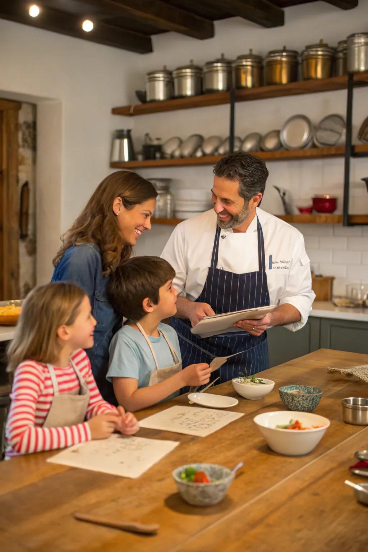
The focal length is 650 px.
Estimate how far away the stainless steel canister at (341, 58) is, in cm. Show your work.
Opposite edges: (340, 40), (340, 76)
Physical span ≈ 25.3 cm
Span in the image = 76 - 40 = 36 px
Distance = focal length * physical span / span in the image = 650 * 25.3 / 36 = 456.8 cm
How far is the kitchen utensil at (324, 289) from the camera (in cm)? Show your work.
Opposite edges: (323, 275), (323, 301)
Physical span ≈ 20.0 cm
Span in the image = 301 - 275 = 26 px
Distance = focal length * physical span / span in the image = 650 * 20.0 / 26 = 500.0 cm
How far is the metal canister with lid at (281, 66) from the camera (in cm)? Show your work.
Opposite edges: (283, 47), (283, 84)
Physical span ≈ 27.8 cm
Span in the image = 84 - 47 = 37 px
Distance = focal length * physical span / span in the image = 650 * 27.8 / 37 = 488.4 cm
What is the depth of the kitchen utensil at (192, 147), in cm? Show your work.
Opposite edges: (199, 134), (181, 157)
Physical span ≈ 24.2 cm
Span in the image = sqrt((199 - 181)^2 + (157 - 134)^2) = 29 px
Distance = focal length * physical span / span in the image = 650 * 24.2 / 29 = 542.4 cm
